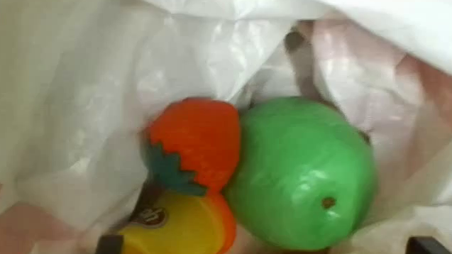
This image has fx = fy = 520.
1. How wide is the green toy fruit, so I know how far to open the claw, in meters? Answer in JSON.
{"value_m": 0.070}
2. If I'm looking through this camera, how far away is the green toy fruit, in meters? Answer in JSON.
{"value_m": 0.253}
